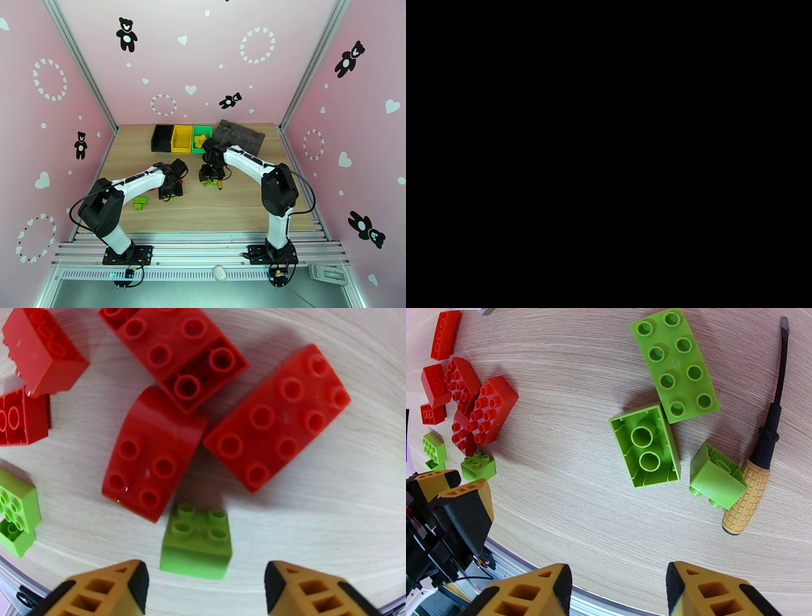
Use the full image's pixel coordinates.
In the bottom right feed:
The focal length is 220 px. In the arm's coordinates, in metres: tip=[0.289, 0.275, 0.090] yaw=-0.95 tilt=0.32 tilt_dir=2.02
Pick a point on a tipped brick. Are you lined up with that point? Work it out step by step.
Tipped brick: at (716, 476)
Where the gripper would land: (653, 488)
Error right in the image: about 0.040 m
Error up in the image: about 0.032 m
Image right, in the arm's axes = (cos(yaw), sin(yaw)) = (cos(-0.95), sin(-0.95)) = (0.582, -0.813)
Image up, in the arm's axes = (-sin(yaw), cos(yaw)) = (0.813, 0.582)
Move = error right * image right + error up * image up = 0.040 * (0.582, -0.813) + 0.032 * (0.813, 0.582) = (0.049, -0.014) m
New position = tip + move = (0.289, 0.275) + (0.049, -0.014) = (0.338, 0.261) m
Distance to move = sqrt(0.049^2 + (-0.014)^2) = 0.051 m
Lined up (within 0.02 m)? 0.051 >= 0.02, so no
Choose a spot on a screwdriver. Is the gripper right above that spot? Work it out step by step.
Screwdriver: at (761, 455)
Where the gripper would land: (653, 488)
Error right in the image: about 0.072 m
Error up in the image: about 0.043 m
Image right, in the arm's axes = (cos(yaw), sin(yaw)) = (cos(-0.95), sin(-0.95)) = (0.582, -0.813)
Image up, in the arm's axes = (-sin(yaw), cos(yaw)) = (0.813, 0.582)
Move = error right * image right + error up * image up = 0.072 * (0.582, -0.813) + 0.043 * (0.813, 0.582) = (0.077, -0.034) m
New position = tip + move = (0.289, 0.275) + (0.077, -0.034) = (0.366, 0.241) m
Distance to move = sqrt(0.077^2 + (-0.034)^2) = 0.084 m
Lined up (within 0.02 m)? 0.084 >= 0.02, so no
